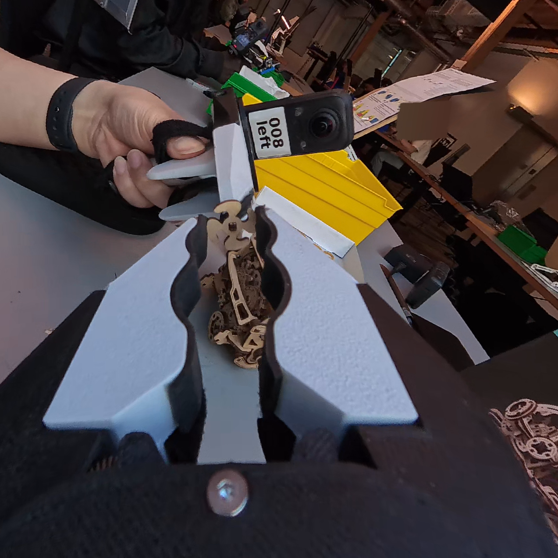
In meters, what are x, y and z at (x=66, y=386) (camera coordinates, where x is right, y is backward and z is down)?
(-0.042, -0.066, 0.021)

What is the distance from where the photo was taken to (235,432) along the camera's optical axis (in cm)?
24.7

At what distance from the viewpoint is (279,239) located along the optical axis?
0.115 m

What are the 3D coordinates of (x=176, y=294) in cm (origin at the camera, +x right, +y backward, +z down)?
(-2.9, -9.4, 0.4)

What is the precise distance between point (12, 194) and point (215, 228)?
23.3 centimetres

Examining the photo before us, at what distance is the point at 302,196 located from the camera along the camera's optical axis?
560 mm

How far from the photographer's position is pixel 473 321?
246.3cm

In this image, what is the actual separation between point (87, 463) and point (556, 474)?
0.344 metres

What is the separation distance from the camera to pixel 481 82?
1133mm

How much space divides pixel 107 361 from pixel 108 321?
12 mm

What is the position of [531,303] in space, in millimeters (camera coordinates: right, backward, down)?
(1269, -2034, 108)

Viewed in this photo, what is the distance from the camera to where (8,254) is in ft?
0.748

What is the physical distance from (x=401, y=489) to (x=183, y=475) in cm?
3.1

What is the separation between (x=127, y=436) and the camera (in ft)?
0.197

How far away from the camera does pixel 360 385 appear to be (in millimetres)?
74

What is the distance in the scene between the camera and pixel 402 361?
80mm
